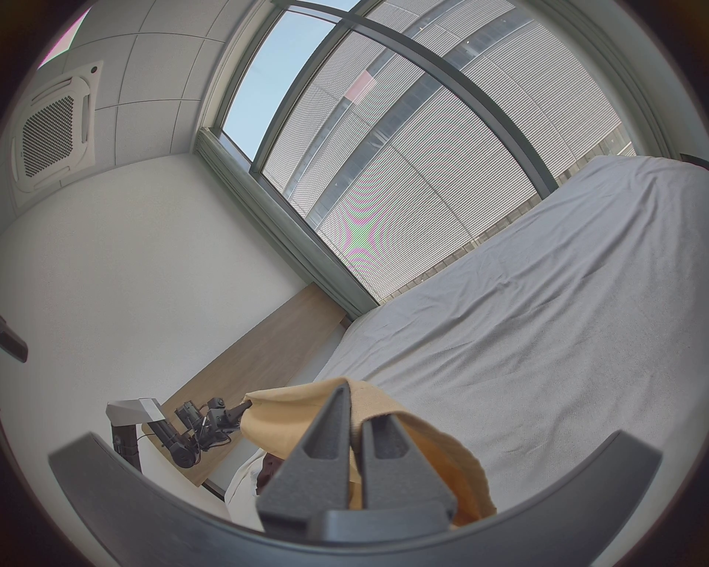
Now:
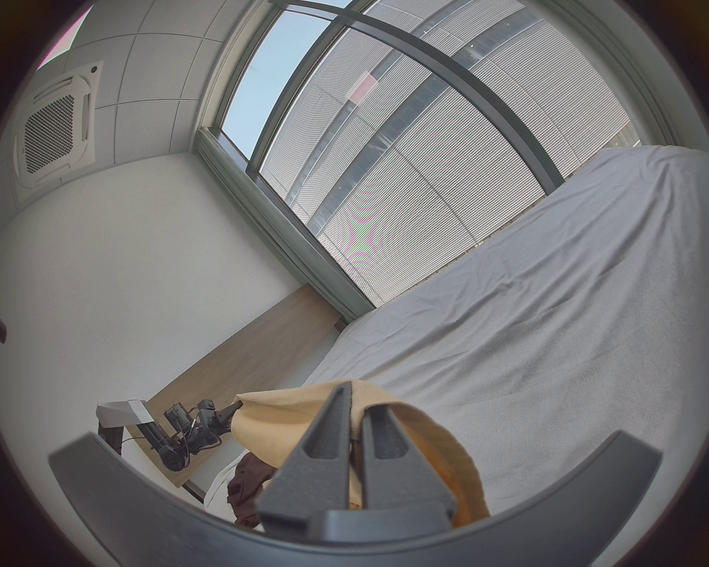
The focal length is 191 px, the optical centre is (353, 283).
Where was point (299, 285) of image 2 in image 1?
[305, 284]
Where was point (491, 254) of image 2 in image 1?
[489, 255]
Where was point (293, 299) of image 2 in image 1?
[300, 298]
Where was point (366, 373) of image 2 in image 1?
[380, 365]
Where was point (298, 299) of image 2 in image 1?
[305, 297]
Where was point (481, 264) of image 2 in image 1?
[481, 264]
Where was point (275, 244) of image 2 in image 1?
[281, 244]
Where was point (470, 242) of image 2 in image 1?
[466, 238]
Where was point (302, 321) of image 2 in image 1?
[310, 319]
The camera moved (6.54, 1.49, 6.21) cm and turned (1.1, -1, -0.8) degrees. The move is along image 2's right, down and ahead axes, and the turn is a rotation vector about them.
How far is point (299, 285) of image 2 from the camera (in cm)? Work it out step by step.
In image 1: (305, 284)
Lens distortion: small
Without the rotation = (305, 284) rotated by (-1.1, 1, 0.8) degrees = (308, 287)
Parallax in x = 308 - 299 = 9 px, too small to triangulate
Depth ≈ 154.4 cm
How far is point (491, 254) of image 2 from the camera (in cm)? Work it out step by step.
In image 1: (489, 255)
Lens distortion: too large to triangulate
Depth ≈ 65.3 cm
